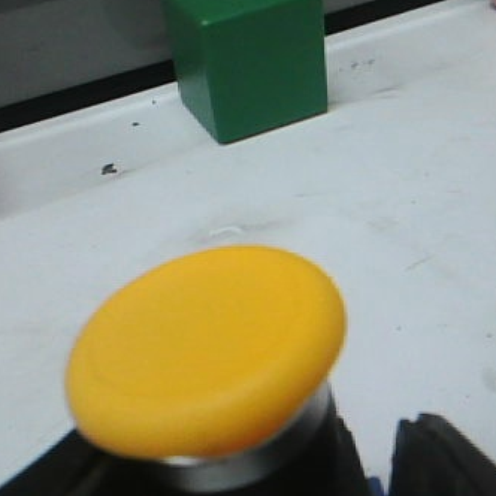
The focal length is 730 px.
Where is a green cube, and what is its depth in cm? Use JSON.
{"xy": [244, 24], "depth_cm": 26.2}
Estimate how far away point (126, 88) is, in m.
0.336
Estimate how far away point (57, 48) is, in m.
0.309
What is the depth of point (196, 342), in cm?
9.7
